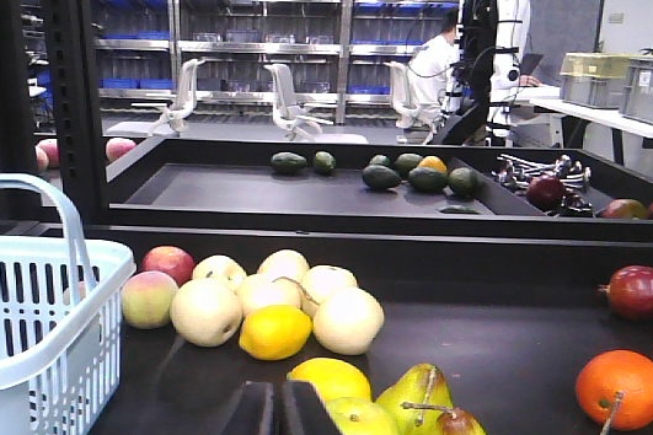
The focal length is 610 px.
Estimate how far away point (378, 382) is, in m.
0.666
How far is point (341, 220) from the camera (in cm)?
102.5
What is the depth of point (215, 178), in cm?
152.9
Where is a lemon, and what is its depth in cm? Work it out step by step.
Location: (274, 331)
Edges: (241, 332), (310, 332)
Apparent span = 310 - 241 = 69 px
Physical span: about 8.1 cm
Depth = focal length * physical span / apparent span = 610 * 8.1 / 69 = 71.6 cm
